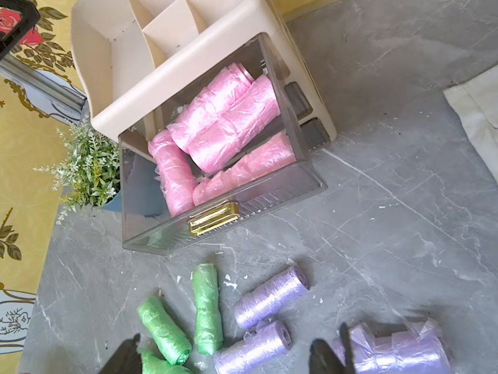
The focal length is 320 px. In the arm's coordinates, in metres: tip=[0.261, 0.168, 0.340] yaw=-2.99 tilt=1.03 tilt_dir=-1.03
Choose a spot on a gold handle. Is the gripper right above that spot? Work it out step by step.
Gold handle: at (220, 215)
Spot straight below the gripper: (380, 347)
Error right in the picture ≈ -0.077 m
Error up in the picture ≈ 0.092 m
Picture right, in the arm's axes = (cos(yaw), sin(yaw)) = (cos(-2.99), sin(-2.99)) = (-0.989, -0.151)
Picture up, in the arm's axes = (-sin(yaw), cos(yaw)) = (0.151, -0.989)
Move = error right × picture right + error up × picture up = -0.077 × (-0.989, -0.151) + 0.092 × (0.151, -0.989) = (0.090, -0.079) m
New position = tip + move = (0.261, 0.168) + (0.090, -0.079) = (0.351, 0.089) m
Length of the move = √(0.090² + (-0.079)²) = 0.120 m
Lined up (within 0.02 m)? 0.120 ≥ 0.02, so no
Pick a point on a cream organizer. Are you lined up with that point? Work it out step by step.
Cream organizer: at (176, 6)
Spot straight below the gripper: (380, 347)
Error right in the picture ≈ -0.083 m
Error up in the picture ≈ 0.263 m
Picture right, in the arm's axes = (cos(yaw), sin(yaw)) = (cos(-2.99), sin(-2.99)) = (-0.989, -0.151)
Picture up, in the arm's axes = (-sin(yaw), cos(yaw)) = (0.151, -0.989)
Move = error right × picture right + error up × picture up = -0.083 × (-0.989, -0.151) + 0.263 × (0.151, -0.989) = (0.122, -0.248) m
New position = tip + move = (0.261, 0.168) + (0.122, -0.248) = (0.383, -0.080) m
Length of the move = √(0.122² + (-0.248)²) = 0.276 m
Lined up (within 0.02 m)? 0.276 ≥ 0.02, so no
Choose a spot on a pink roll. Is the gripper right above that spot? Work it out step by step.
Pink roll: at (229, 85)
Spot straight below the gripper: (380, 347)
Error right in the picture ≈ -0.066 m
Error up in the picture ≈ 0.213 m
Picture right, in the arm's axes = (cos(yaw), sin(yaw)) = (cos(-2.99), sin(-2.99)) = (-0.989, -0.151)
Picture up, in the arm's axes = (-sin(yaw), cos(yaw)) = (0.151, -0.989)
Move = error right × picture right + error up × picture up = -0.066 × (-0.989, -0.151) + 0.213 × (0.151, -0.989) = (0.097, -0.201) m
New position = tip + move = (0.261, 0.168) + (0.097, -0.201) = (0.358, -0.033) m
Length of the move = √(0.097² + (-0.201)²) = 0.223 m
Lined up (within 0.02 m)? 0.223 ≥ 0.02, so no
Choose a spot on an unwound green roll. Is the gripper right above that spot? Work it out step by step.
Unwound green roll: at (173, 343)
Spot straight below the gripper: (380, 347)
Error right in the picture ≈ -0.268 m
Error up in the picture ≈ 0.001 m
Picture right, in the arm's axes = (cos(yaw), sin(yaw)) = (cos(-2.99), sin(-2.99)) = (-0.989, -0.151)
Picture up, in the arm's axes = (-sin(yaw), cos(yaw)) = (0.151, -0.989)
Move = error right × picture right + error up × picture up = -0.268 × (-0.989, -0.151) + 0.001 × (0.151, -0.989) = (0.265, 0.039) m
New position = tip + move = (0.261, 0.168) + (0.265, 0.039) = (0.526, 0.207) m
Length of the move = √(0.265² + 0.039²) = 0.268 m
Lined up (within 0.02 m)? 0.268 ≥ 0.02, so no
